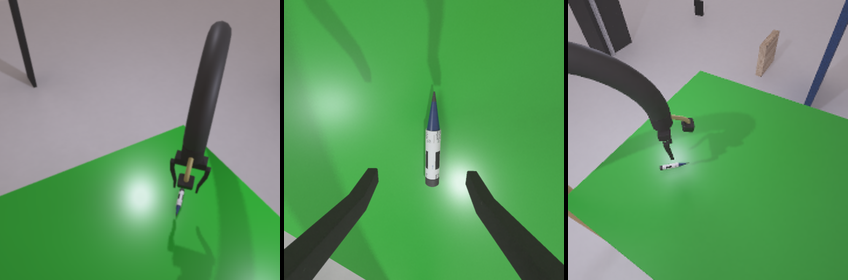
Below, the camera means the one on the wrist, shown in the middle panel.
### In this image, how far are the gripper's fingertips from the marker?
Approximately 2.9 inches

